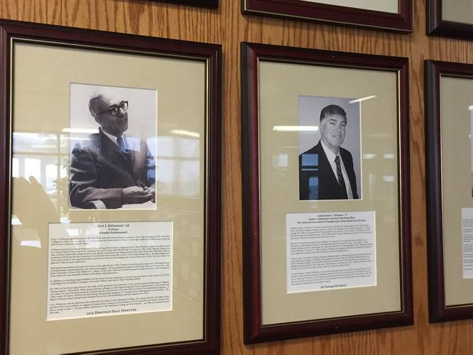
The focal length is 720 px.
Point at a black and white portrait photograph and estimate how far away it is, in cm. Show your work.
Pixel: (113, 148)
Endpoints: (110, 86), (114, 207)
Size in pixels = √((114 − 110)² + (207 − 86)²) = 121 px
Real size ≈ 18.6 cm
Distance = focal length × real size ÷ size in pixels = 720 × 18.6 ÷ 121 = 110.7 cm
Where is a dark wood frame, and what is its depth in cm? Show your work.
Pixel: (253, 194)
Endpoints: (309, 49), (317, 334)
Size in pixels = √((317 − 309)² + (334 − 49)²) = 285 px
Real size ≈ 47.2 cm
Distance = focal length × real size ÷ size in pixels = 720 × 47.2 ÷ 285 = 119.2 cm
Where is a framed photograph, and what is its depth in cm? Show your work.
Pixel: (324, 192)
Endpoints: (322, 51), (327, 332)
Size in pixels = √((327 − 322)² + (332 − 51)²) = 281 px
Real size ≈ 47.7 cm
Distance = focal length × real size ÷ size in pixels = 720 × 47.7 ÷ 281 = 122.2 cm
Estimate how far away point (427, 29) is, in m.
1.304
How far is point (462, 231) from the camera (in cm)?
131.2
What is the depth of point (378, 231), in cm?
125.2
